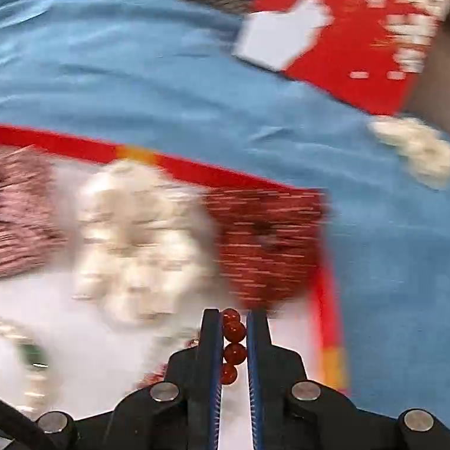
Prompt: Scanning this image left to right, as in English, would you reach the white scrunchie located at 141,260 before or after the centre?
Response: before

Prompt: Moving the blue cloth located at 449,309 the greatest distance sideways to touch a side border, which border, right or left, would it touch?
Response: left

